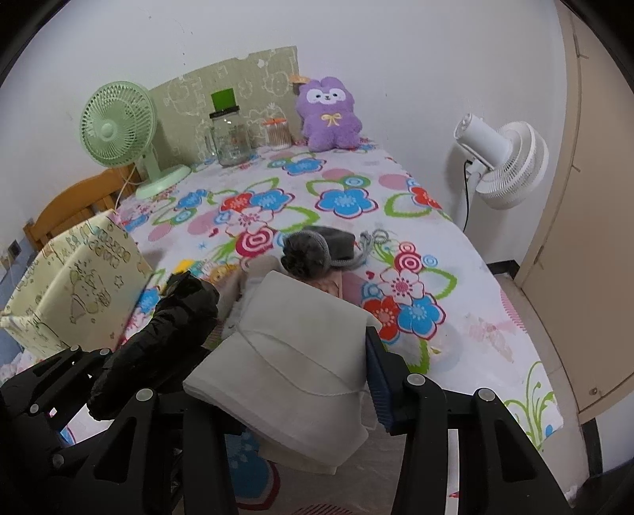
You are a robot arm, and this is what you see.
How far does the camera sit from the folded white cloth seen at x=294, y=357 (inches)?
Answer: 3.3 in
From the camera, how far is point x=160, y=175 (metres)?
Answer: 0.529 m
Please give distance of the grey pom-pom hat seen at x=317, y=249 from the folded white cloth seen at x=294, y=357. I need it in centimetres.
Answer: 11.3 cm
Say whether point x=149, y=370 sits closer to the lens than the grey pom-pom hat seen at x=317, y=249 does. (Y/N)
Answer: Y
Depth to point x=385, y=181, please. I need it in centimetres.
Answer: 35.2 cm
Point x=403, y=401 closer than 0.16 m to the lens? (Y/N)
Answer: Y
